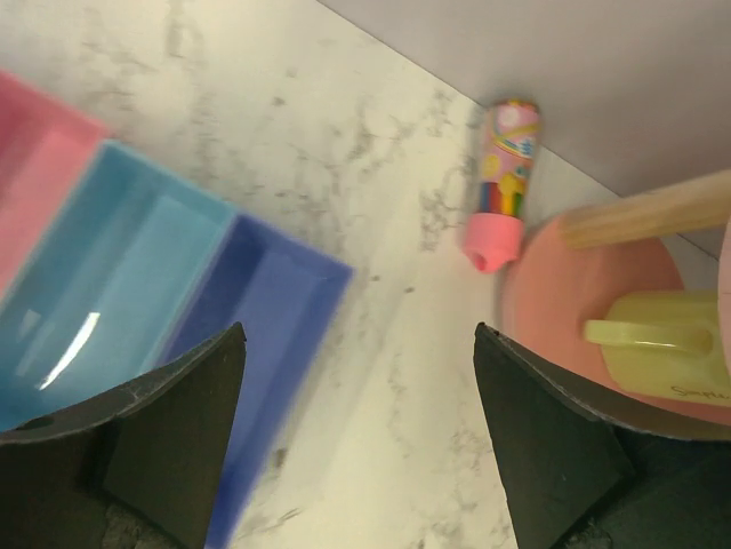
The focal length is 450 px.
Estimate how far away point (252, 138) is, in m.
0.32
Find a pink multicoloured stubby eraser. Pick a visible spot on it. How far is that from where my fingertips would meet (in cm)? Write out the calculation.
Where the fingertips would meet: pixel (357, 338), depth ≈ 14.9 cm
Pink multicoloured stubby eraser: pixel (503, 183), depth ≈ 33.2 cm
Forward = object depth - fingertip depth = 33.2 - 14.9 = 18.3 cm
Right of the fingertips ≈ 10.6 cm
Down from the fingertips ≈ -8.9 cm
Total distance = √(forward² + right² + down²) = √(18.3² + 10.6² + (-8.9)²) = 22.9 cm
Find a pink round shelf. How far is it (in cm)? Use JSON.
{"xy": [571, 286], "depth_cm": 35.3}
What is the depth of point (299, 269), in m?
0.32
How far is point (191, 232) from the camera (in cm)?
29.8
